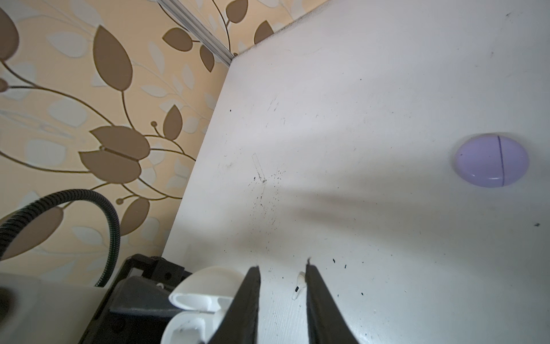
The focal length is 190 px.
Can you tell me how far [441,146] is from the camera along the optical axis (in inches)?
8.98

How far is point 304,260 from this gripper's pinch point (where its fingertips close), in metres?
0.21

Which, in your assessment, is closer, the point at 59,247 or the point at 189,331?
the point at 189,331

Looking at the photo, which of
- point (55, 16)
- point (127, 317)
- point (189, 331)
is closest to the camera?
point (189, 331)

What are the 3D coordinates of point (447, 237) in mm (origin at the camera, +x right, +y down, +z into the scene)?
(170, 68, 198)

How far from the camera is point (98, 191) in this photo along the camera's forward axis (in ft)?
1.68

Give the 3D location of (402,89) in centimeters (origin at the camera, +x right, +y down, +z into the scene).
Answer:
(17.6, -10.5, 28.1)

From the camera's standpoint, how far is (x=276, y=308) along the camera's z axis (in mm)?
287

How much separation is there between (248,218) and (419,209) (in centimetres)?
28.5

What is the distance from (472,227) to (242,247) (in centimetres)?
33.1

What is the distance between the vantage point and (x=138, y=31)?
571 millimetres

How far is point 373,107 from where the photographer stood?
0.985 ft

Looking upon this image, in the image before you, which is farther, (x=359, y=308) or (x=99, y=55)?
(x=99, y=55)

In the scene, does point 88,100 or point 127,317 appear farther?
point 88,100

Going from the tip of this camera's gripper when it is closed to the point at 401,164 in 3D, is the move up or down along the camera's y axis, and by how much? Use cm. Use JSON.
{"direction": "up", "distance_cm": 5.3}

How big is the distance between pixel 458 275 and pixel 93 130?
0.76 metres

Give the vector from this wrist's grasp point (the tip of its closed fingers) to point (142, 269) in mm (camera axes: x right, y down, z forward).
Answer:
(-120, 33, 72)

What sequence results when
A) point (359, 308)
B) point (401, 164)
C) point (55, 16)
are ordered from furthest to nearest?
point (55, 16) → point (401, 164) → point (359, 308)

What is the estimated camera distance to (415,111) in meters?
0.26

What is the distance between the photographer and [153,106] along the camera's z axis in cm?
60.3

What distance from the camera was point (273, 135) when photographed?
1.407 feet

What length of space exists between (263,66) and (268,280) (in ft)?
1.69

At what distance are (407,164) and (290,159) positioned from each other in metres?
0.19

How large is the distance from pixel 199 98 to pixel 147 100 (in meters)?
0.17

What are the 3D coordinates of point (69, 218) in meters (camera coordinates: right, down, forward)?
(-0.524, 0.118, 0.474)

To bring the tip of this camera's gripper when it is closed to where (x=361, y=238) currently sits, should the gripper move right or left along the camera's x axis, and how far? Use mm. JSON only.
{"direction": "right", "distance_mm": 103}

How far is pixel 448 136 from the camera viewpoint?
22.7 cm
